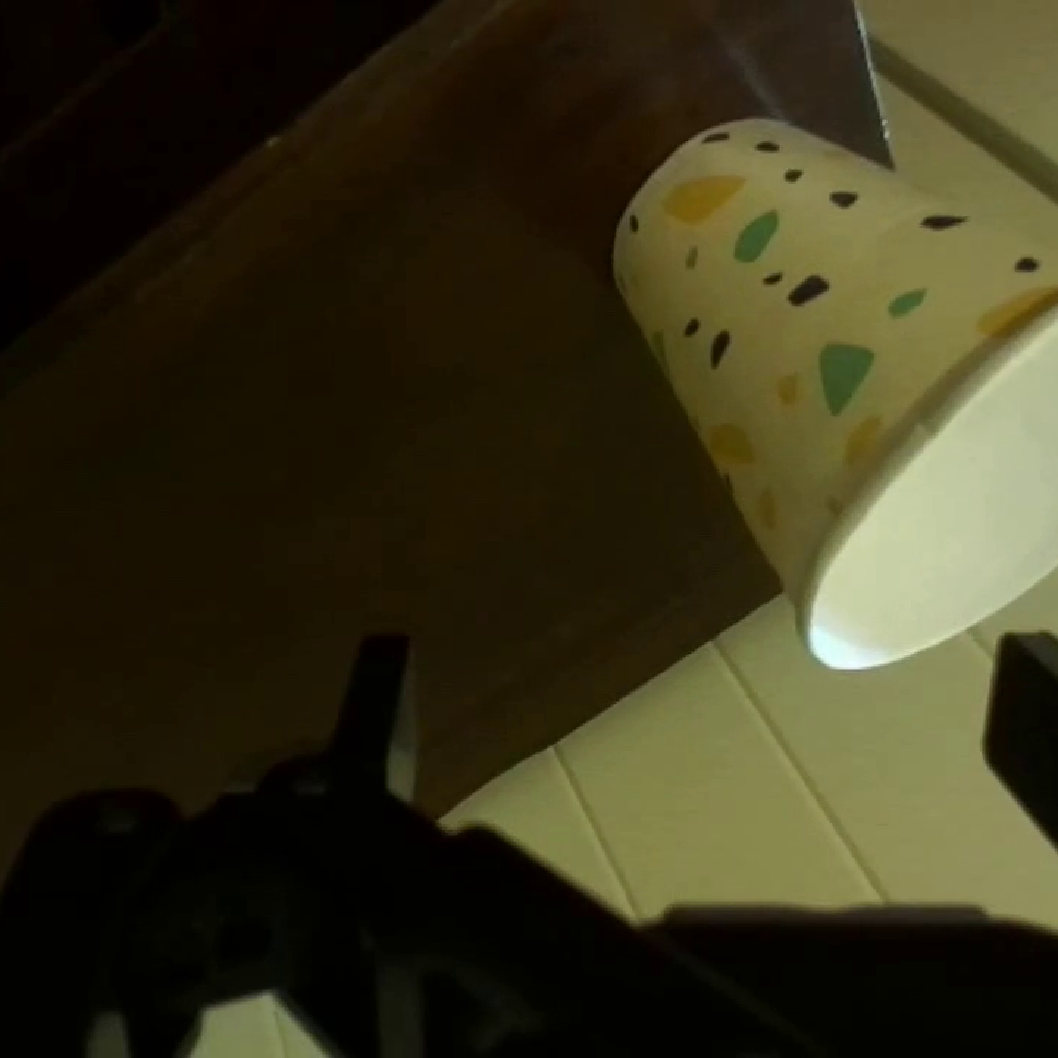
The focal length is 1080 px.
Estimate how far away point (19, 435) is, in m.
0.243
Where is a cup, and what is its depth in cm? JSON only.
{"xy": [920, 372], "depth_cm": 19.9}
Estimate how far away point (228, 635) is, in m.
0.319
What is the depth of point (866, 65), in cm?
26.0
